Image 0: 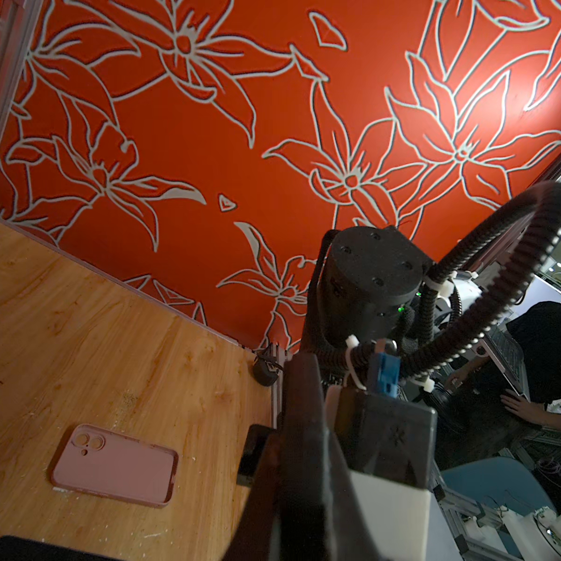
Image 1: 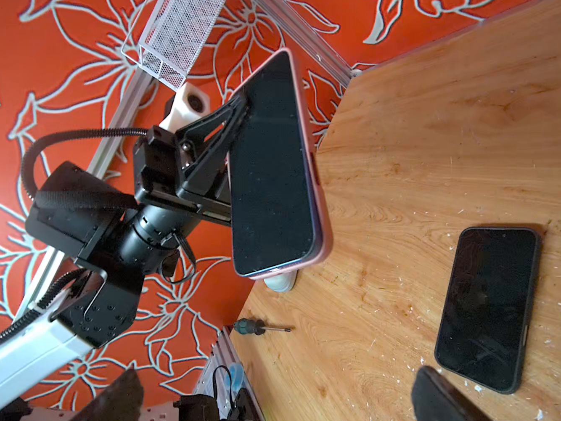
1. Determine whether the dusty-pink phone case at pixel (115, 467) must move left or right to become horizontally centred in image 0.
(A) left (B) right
(B) right
